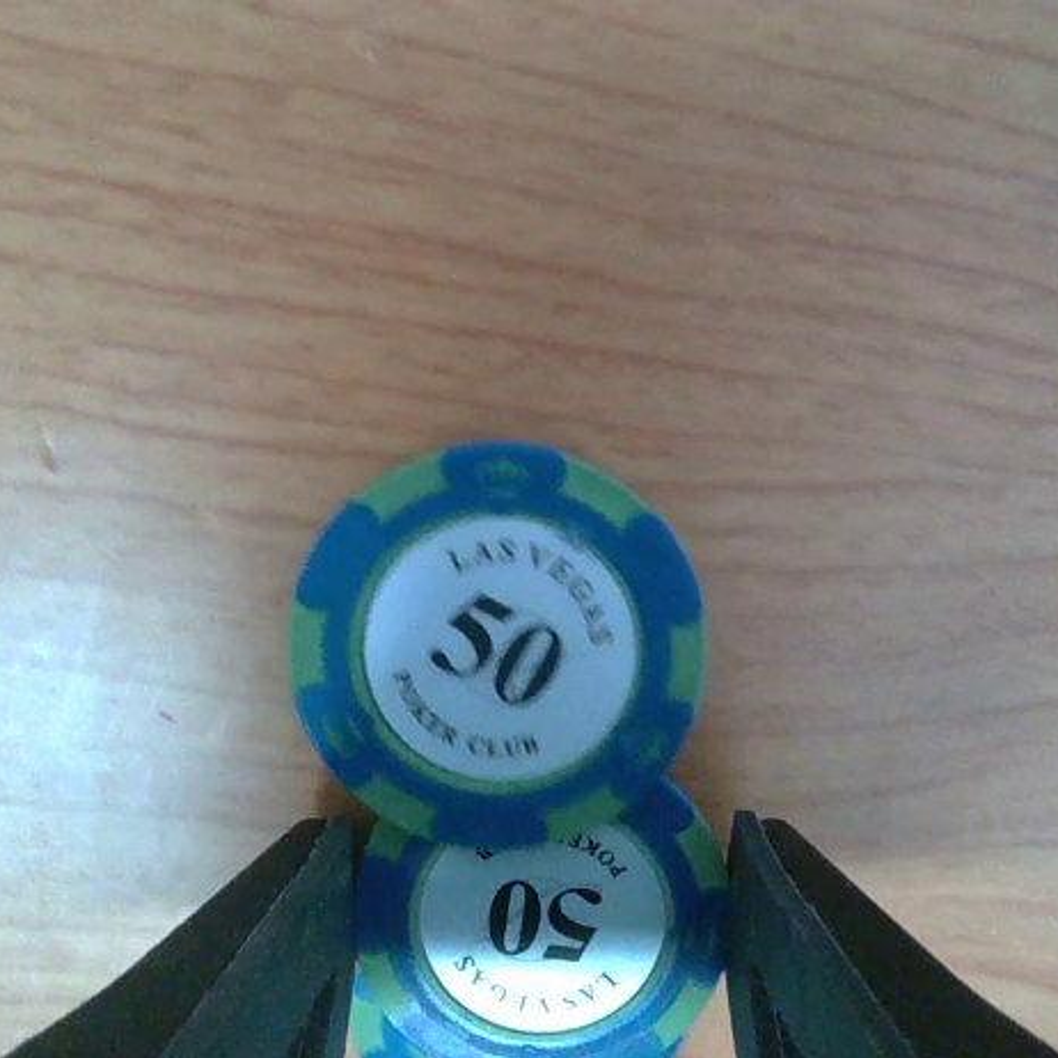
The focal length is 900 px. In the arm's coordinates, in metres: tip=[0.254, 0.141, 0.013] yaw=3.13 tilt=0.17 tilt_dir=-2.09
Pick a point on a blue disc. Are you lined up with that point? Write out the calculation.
Blue disc: at (500, 642)
Going straight down, the gripper lands at: (540, 866)
Gap right in the image ≈ -0.004 m
Gap up in the image ≈ 0.027 m
Image right, in the arm's axes = (cos(yaw), sin(yaw)) = (cos(3.13), sin(3.13)) = (-1.000, 0.012)
Image up, in the arm's axes = (-sin(yaw), cos(yaw)) = (-0.012, -1.000)
Move = gap right · image right + gap up · image up = -0.004 · (-1.000, 0.012) + 0.027 · (-0.012, -1.000) = (0.004, -0.027) m
Goal = tip + move = (0.254, 0.141) + (0.004, -0.027) = (0.258, 0.114) m
Distance to move = √(0.004² + (-0.027)²) = 0.027 m
Lined up (within 0.02 m)? 0.027 ≥ 0.02, so no
